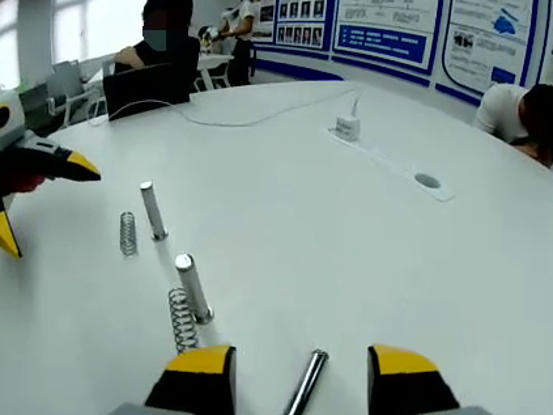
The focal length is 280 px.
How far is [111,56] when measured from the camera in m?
3.17

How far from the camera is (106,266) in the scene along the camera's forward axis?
8.45 inches

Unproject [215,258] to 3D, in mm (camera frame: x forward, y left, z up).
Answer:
(230, 53, -43)

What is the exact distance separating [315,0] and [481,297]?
3258 millimetres

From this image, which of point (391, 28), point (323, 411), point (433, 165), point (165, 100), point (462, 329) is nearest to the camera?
point (323, 411)

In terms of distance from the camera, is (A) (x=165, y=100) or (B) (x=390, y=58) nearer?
(A) (x=165, y=100)

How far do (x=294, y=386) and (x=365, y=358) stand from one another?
0.167 ft

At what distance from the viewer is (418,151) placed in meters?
0.45

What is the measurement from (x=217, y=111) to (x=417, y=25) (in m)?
2.02

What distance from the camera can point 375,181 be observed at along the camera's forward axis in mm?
348

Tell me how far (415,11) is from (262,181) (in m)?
2.26

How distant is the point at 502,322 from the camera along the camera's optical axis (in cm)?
16.3

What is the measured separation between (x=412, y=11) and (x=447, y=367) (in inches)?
95.35

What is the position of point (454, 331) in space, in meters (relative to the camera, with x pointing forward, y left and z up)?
(0.164, -0.135, -0.096)

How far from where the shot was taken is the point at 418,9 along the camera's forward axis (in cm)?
154.2

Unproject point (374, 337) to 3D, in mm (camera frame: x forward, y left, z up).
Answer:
(169, -67, -91)

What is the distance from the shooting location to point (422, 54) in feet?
5.60

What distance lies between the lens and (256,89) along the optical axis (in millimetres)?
784

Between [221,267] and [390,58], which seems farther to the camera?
[390,58]

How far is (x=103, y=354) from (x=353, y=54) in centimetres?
280.5

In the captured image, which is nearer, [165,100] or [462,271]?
[462,271]

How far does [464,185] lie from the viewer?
359 mm

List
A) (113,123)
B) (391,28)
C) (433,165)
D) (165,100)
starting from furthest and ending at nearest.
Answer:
(391,28) → (165,100) → (113,123) → (433,165)
